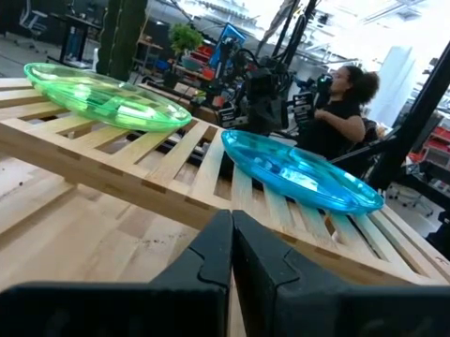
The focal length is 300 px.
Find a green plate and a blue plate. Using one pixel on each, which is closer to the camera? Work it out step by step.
Green plate: pixel (159, 115), depth: about 28.9 cm
Blue plate: pixel (292, 181), depth: about 24.6 cm
Comparison: 24.6 < 28.9
Closer to the camera: blue plate
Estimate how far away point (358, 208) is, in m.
0.240
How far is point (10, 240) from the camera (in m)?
0.331
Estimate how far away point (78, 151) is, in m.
0.181
